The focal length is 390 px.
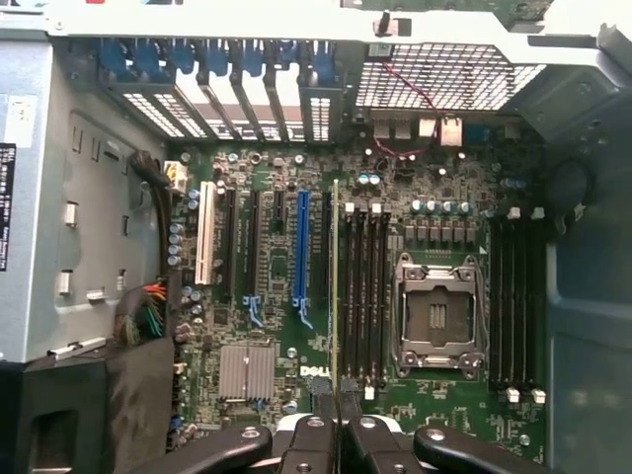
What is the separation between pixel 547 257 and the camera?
329 millimetres

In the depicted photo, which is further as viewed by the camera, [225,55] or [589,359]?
[589,359]

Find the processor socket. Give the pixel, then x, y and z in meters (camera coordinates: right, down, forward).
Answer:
(434, 315), at (0.100, 0.062, 0.325)

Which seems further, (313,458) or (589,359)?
(589,359)

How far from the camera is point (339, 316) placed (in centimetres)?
32.7

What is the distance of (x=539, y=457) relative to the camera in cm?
32.0

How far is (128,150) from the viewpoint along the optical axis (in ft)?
0.920

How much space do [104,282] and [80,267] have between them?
0.091 feet

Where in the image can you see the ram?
(335,287)

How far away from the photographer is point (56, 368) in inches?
7.68

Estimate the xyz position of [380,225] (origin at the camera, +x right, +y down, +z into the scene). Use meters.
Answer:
(0.056, -0.014, 0.331)

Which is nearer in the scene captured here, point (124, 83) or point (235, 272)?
point (124, 83)

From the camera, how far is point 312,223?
0.336 meters

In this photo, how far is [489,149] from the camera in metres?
0.338

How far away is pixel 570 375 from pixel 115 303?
13.34 inches

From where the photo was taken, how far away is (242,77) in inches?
9.20

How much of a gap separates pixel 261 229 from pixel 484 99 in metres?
0.201

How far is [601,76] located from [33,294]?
1.036 feet

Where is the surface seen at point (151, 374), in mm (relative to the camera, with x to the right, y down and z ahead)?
(-114, 93, 268)
